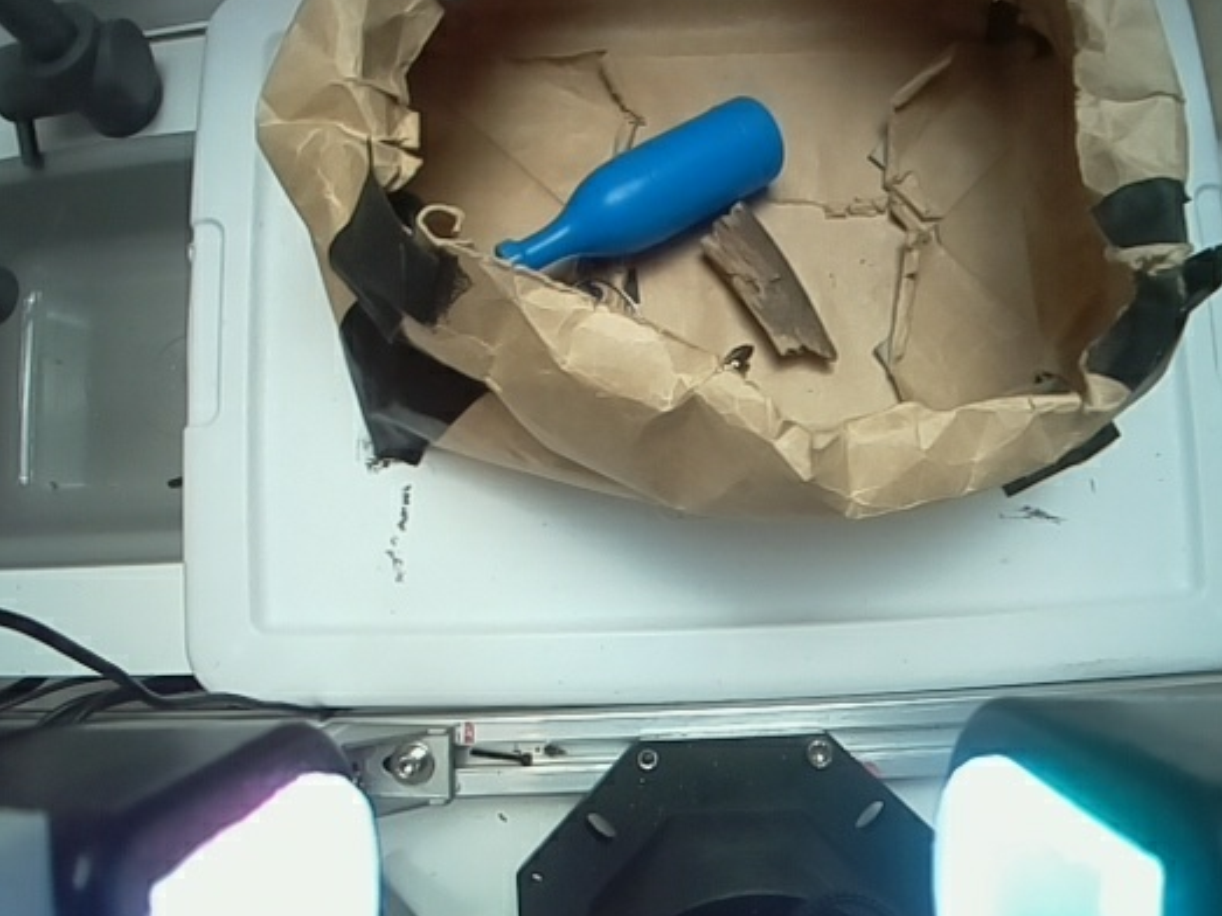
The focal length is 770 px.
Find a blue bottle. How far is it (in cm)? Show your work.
Pixel: (683, 176)
Edge pixels: (619, 154), (662, 242)
Size in pixels = sqrt((662 - 619)^2 + (242 - 154)^2) = 98 px
Physical size: about 3.4 cm
Depth = focal length * physical size / size in pixels = 770 * 3.4 / 98 = 26.7 cm
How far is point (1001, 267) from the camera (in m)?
0.289
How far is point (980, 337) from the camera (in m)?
0.288
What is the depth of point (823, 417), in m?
0.289
